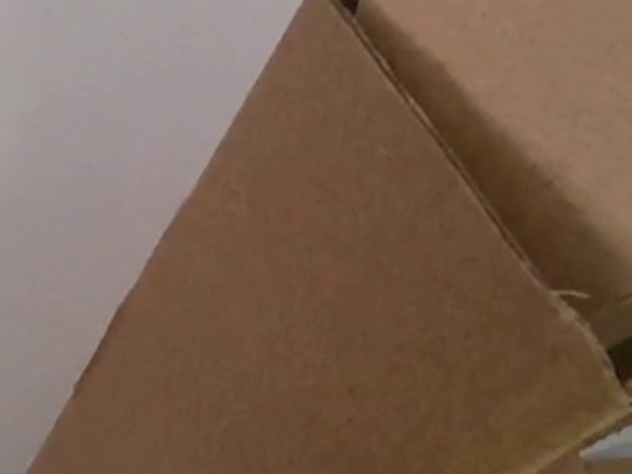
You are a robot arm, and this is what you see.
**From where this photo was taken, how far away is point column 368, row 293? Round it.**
around 7 centimetres

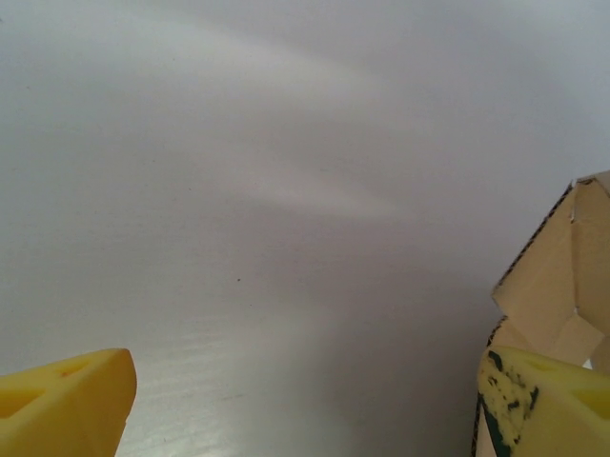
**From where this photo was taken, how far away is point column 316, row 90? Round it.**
around 16 centimetres

